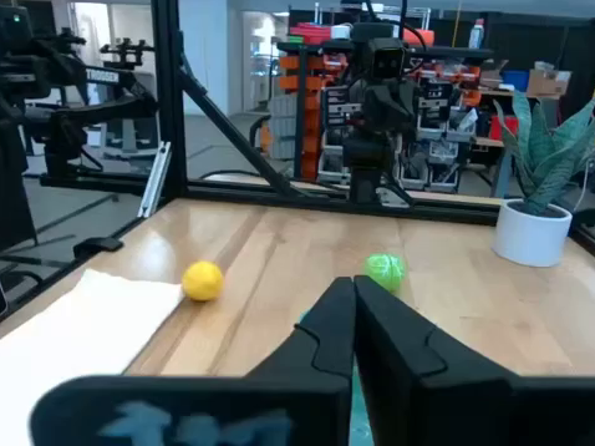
If the photo were rotated 180 degrees, which side would the yellow lemon end up on, right or left? right
From the camera's view, the space between the yellow lemon and the green ball lies on which side of the green ball, right or left? left
